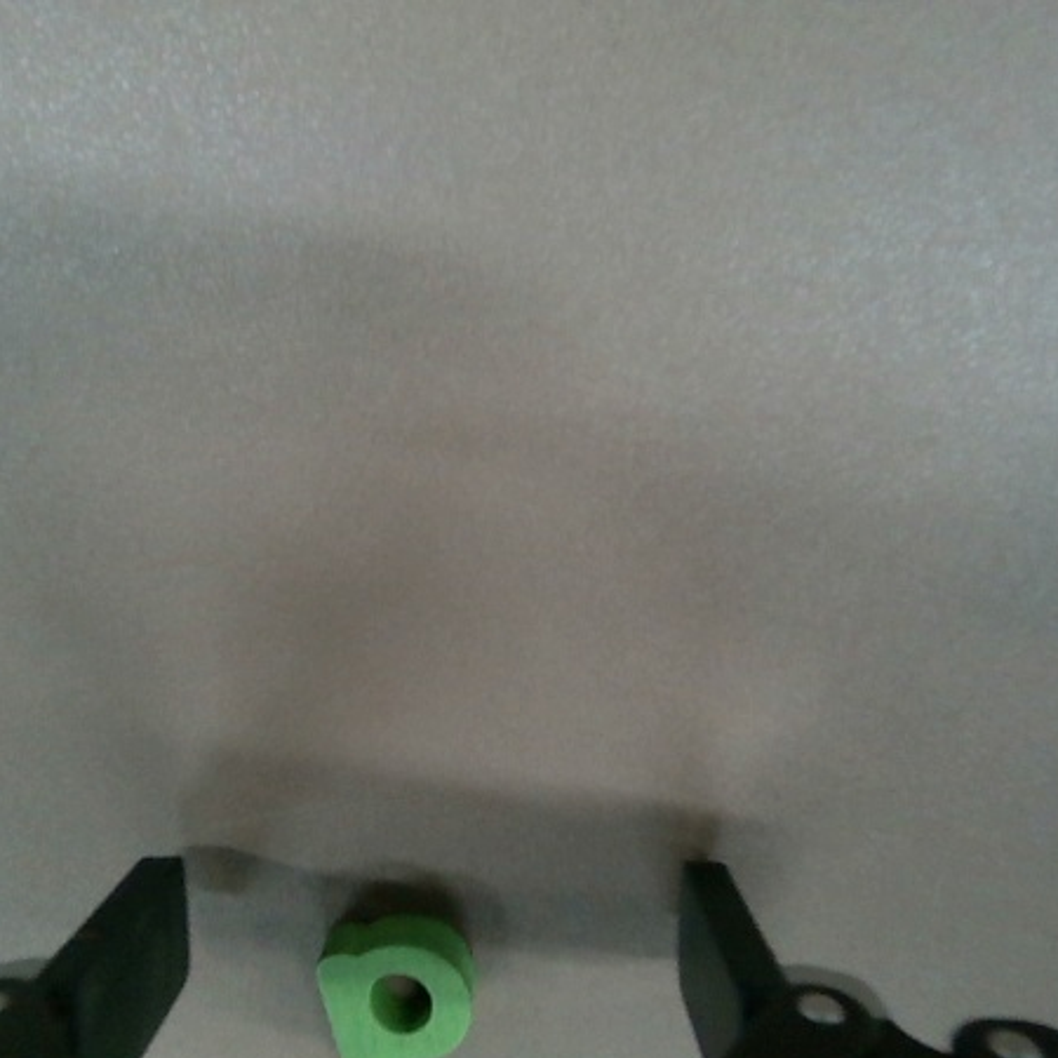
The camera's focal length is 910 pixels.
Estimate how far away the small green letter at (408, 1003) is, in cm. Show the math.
Real size ≈ 2.5 cm
Endpoints: (333, 1026), (473, 984)
Size in the image = √((473 − 333)² + (1026 − 984)²) = 146 px
Distance = focal length × real size / size in the image = 910 × 2.5 / 146 = 15.6 cm
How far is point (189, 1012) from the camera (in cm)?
16.0
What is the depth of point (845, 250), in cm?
12.0
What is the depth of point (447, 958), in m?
0.147
